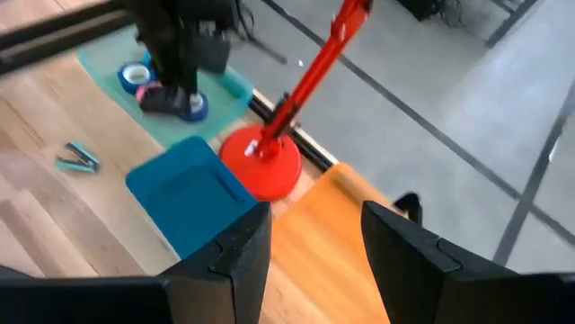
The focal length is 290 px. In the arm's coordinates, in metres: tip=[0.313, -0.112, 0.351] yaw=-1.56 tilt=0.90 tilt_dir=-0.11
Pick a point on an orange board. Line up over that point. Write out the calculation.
Orange board: at (318, 251)
Where the gripper would land: (264, 302)
Offset right in the image ≈ 0.084 m
Offset up in the image ≈ 0.076 m
Image right, in the arm's axes = (cos(yaw), sin(yaw)) = (cos(-1.56), sin(-1.56)) = (0.011, -1.000)
Image up, in the arm's axes = (-sin(yaw), cos(yaw)) = (1.000, 0.011)
Move = offset right * image right + offset up * image up = 0.084 * (0.011, -1.000) + 0.076 * (1.000, 0.011) = (0.077, -0.083) m
Target = tip + move = (0.313, -0.112) + (0.077, -0.083) = (0.390, -0.195) m
Distance to move = sqrt(0.077^2 + (-0.083)^2) = 0.113 m
Lined up before moving (within 0.02 m)? 0.113 >= 0.02, so no
